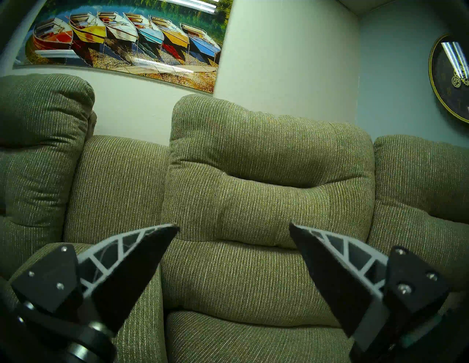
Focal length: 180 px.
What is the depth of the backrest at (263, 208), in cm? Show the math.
Actual size ≈ 61.5 cm
Edge pixels: (244, 322), (280, 116)
Apparent size = √((280 - 244)² + (322 - 116)²) = 209 px
Depth = focal length · actual size / apparent size = 180 · 61.5 / 209 = 53.0 cm
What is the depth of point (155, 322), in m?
0.248
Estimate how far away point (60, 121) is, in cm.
42.0
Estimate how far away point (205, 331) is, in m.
0.384
